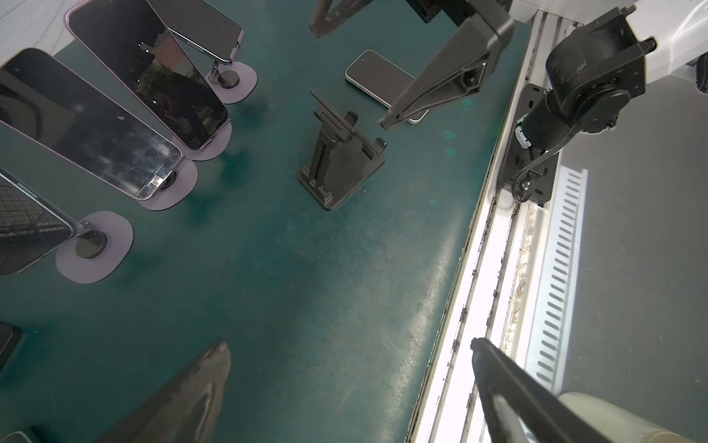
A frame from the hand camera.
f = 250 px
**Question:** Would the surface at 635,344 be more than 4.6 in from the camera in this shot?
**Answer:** yes

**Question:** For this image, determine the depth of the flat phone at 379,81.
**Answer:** From the lens, the flat phone at 379,81 is about 410 mm away.

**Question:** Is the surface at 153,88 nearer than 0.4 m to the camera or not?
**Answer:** yes

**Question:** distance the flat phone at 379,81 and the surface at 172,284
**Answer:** The surface at 172,284 lies at a distance from the flat phone at 379,81 of about 401 mm.

